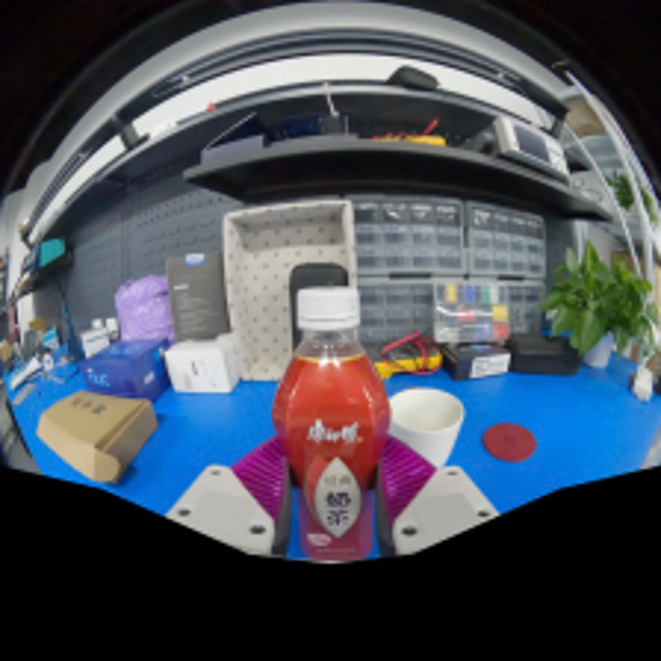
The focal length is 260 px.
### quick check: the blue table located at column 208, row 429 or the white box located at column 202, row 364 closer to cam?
the blue table

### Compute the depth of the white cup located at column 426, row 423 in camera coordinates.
0.288m

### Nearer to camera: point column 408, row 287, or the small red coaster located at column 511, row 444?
the small red coaster located at column 511, row 444

